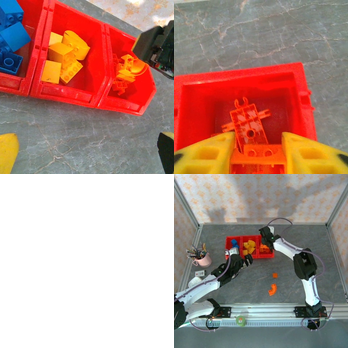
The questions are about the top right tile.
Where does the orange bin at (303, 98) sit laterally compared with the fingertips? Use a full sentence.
The sideways correction needed to align the end effector with the orange bin at (303, 98) is 3.6 centimetres to the right.
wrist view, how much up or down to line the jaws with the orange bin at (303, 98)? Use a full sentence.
The gripper's vertical error to the orange bin at (303, 98), expressed in its own frame, is 1.2 centimetres up.
